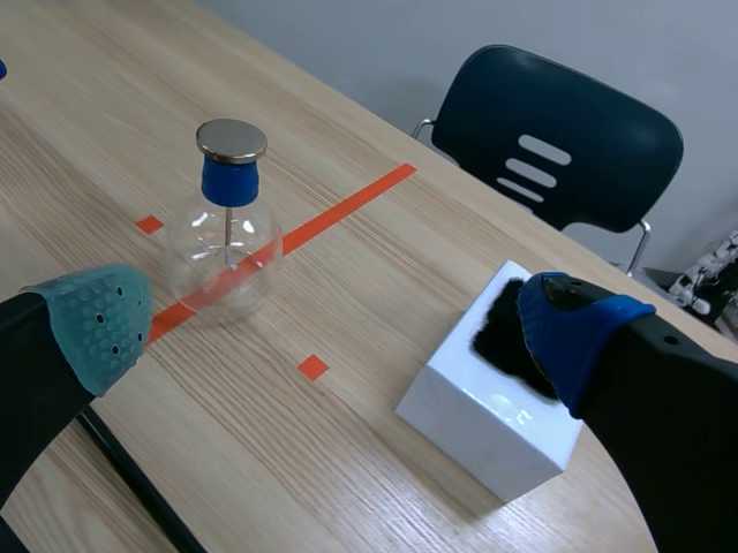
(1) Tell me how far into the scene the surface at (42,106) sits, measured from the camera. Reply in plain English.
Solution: The camera sees the surface at (42,106) at a depth of 50.6 centimeters.
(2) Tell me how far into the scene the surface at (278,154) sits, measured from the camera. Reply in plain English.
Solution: The camera sees the surface at (278,154) at a depth of 55.9 centimeters.
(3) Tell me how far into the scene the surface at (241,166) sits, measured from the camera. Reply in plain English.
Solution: The camera sees the surface at (241,166) at a depth of 30.4 centimeters.
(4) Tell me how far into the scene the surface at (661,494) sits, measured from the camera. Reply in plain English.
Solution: The camera sees the surface at (661,494) at a depth of 7.5 centimeters.
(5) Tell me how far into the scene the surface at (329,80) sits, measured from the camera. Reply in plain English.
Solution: The camera sees the surface at (329,80) at a depth of 118.1 centimeters.
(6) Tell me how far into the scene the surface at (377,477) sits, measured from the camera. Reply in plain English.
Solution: The camera sees the surface at (377,477) at a depth of 33.4 centimeters.
